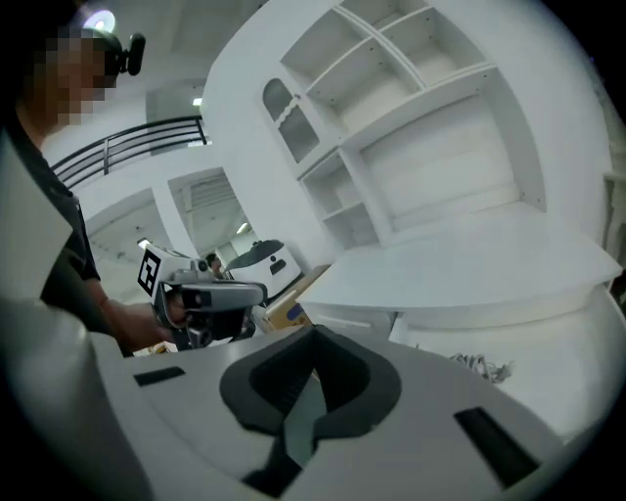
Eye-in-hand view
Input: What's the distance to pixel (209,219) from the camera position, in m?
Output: Around 3.03 metres
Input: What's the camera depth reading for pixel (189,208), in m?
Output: Around 2.17 metres
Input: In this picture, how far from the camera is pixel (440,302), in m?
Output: Around 0.26 metres
